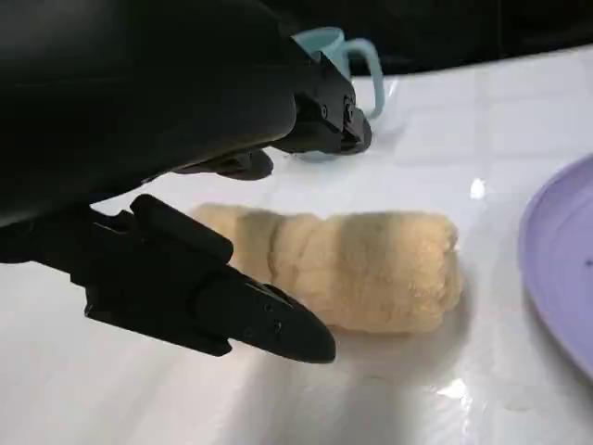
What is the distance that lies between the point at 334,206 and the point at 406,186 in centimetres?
6.0

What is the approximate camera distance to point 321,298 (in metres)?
0.182

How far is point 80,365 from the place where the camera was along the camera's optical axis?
0.872 feet

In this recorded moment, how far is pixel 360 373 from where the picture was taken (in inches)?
7.55

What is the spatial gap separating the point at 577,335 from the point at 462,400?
0.061 meters

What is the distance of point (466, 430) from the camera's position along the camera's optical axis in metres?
0.157

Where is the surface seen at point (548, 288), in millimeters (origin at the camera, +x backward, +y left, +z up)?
(-187, -128, -34)

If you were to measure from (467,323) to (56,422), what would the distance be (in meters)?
0.262

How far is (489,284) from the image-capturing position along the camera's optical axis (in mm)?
206

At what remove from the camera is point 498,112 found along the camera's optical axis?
33.4 cm

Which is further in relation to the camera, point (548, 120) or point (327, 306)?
point (548, 120)

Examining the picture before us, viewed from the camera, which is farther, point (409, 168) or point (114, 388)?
point (409, 168)

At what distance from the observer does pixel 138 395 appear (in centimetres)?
22.8

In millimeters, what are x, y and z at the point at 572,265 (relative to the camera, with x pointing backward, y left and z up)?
(-196, -147, -23)

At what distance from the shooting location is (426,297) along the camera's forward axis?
162 millimetres

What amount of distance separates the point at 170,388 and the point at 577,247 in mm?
253

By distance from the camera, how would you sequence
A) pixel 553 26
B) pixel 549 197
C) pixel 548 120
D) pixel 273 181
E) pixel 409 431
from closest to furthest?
pixel 409 431
pixel 549 197
pixel 548 120
pixel 273 181
pixel 553 26
